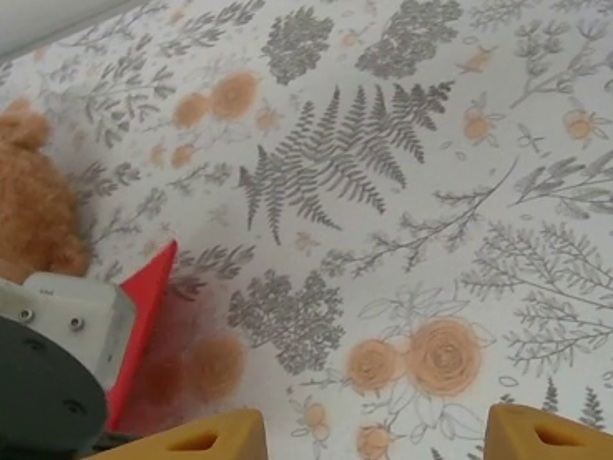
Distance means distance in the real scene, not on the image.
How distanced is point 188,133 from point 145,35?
0.13 meters

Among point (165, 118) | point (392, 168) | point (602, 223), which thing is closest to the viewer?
point (602, 223)

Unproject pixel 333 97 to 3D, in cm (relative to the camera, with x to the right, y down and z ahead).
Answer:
(1.8, -8.8, 43.0)

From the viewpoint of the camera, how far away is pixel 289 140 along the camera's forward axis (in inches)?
17.24

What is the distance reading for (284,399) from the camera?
376 millimetres

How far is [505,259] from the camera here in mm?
331

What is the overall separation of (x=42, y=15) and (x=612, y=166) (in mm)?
602

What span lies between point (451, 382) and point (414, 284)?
0.06 meters

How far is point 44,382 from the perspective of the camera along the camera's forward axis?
179 mm

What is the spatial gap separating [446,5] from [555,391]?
0.24 m

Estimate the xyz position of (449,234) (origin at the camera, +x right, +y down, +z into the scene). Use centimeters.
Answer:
(7.8, 0.3, 35.3)

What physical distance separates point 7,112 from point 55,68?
2.56 inches

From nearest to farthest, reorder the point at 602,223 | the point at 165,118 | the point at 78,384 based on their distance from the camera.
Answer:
1. the point at 78,384
2. the point at 602,223
3. the point at 165,118

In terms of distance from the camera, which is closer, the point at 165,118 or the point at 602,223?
the point at 602,223

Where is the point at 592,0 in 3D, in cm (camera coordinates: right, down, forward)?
(16.1, -13.0, 35.0)

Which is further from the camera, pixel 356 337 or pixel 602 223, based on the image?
pixel 356 337

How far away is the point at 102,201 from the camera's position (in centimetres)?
52.1

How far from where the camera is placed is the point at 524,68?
0.36 meters

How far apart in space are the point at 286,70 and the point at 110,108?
0.18 m

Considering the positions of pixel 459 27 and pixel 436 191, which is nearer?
pixel 436 191

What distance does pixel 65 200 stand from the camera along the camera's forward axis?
1.643 feet

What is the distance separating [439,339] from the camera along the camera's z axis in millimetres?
337

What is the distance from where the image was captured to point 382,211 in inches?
15.00
